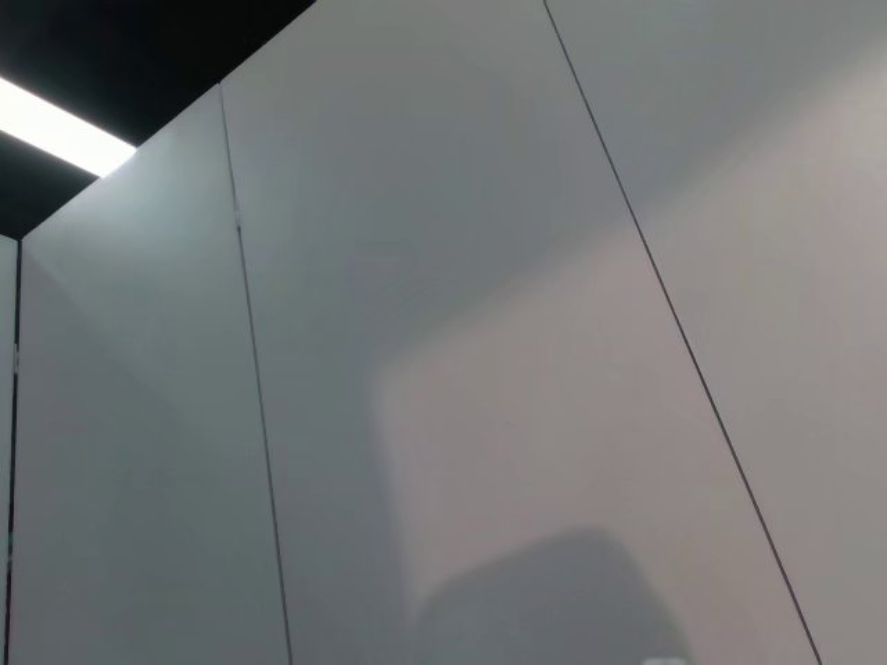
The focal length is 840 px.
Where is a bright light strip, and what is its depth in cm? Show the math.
Pixel: (56, 128)
Edges: (49, 152), (68, 113)
Size in pixels = sqrt((68 - 49)^2 + (152 - 113)^2) = 43 px
Actual size ≈ 15.2 cm
Depth = focal length * actual size / size in pixels = 840 * 15.2 / 43 = 296.9 cm
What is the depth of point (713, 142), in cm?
61.7
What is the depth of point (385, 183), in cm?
79.4
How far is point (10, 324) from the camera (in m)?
1.091
